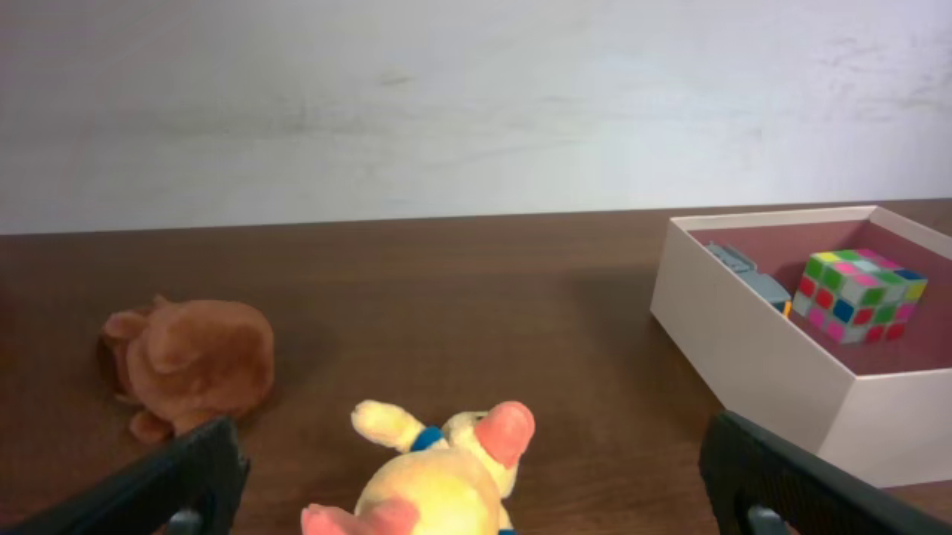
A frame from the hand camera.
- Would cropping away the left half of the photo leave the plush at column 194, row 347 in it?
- No.
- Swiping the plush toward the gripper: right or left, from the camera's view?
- Right.
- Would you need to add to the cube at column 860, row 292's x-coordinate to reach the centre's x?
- No.
